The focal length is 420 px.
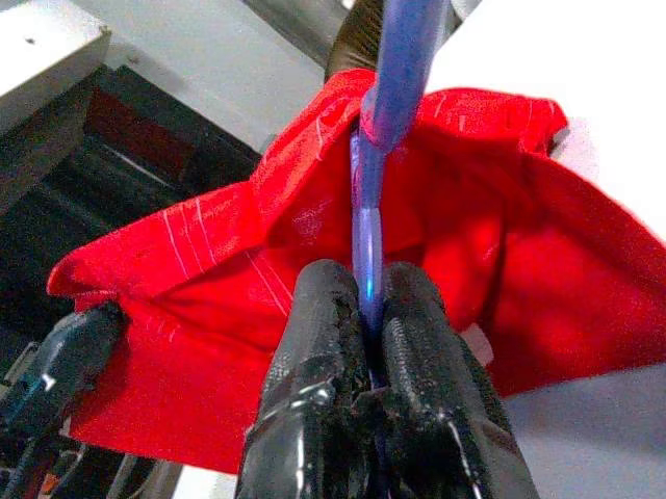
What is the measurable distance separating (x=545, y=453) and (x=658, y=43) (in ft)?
0.776

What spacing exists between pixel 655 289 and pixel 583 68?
19.2 cm

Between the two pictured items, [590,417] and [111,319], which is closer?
[590,417]

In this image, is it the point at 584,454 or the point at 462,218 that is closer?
the point at 584,454

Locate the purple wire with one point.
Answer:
[401,62]

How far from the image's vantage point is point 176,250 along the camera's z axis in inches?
7.81

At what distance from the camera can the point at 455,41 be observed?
0.552 m

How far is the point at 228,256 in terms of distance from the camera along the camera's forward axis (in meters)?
0.196

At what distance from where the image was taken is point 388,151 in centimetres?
6.8

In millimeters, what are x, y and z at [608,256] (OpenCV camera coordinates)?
(118, 5, 177)

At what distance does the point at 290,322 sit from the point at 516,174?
0.155 metres

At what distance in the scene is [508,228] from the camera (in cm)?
20.7

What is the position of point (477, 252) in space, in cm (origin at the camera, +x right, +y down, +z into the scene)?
(7.3, 0.3, 21.0)

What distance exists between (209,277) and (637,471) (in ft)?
0.613

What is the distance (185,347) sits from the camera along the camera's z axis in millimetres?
223

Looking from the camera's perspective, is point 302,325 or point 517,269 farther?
point 517,269

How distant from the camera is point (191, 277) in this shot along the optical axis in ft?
0.654

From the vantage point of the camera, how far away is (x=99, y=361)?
214mm
